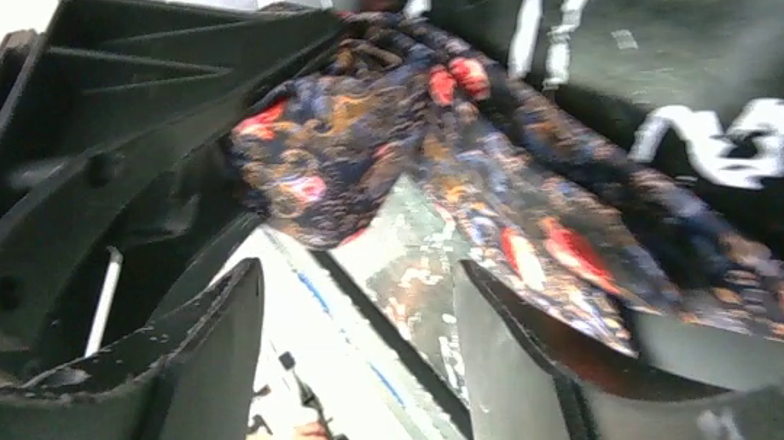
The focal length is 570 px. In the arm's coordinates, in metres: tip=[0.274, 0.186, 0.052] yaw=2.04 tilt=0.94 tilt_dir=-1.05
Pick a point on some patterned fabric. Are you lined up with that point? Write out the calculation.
Patterned fabric: at (590, 233)
Where the gripper would land if lowered vertically: (471, 196)
Gap right in the picture ≈ 0.035 m
Gap up in the picture ≈ 0.025 m, after correcting for the viewing angle (in raw pixels, the point is below the landing spot)
Picture right, in the arm's axes = (cos(yaw), sin(yaw)) = (cos(2.04), sin(2.04)) = (-0.452, 0.892)
Picture up, in the arm's axes = (-sin(yaw), cos(yaw)) = (-0.892, -0.452)
Move = gap right * picture right + gap up * picture up = 0.035 * (-0.452, 0.892) + 0.025 * (-0.892, -0.452) = (-0.038, 0.020) m
Target = tip + move = (0.274, 0.186) + (-0.038, 0.020) = (0.236, 0.206) m
Length of the move = sqrt((-0.038)^2 + 0.020^2) = 0.043 m
Lined up (within 0.02 m)? 0.043 >= 0.02, so no
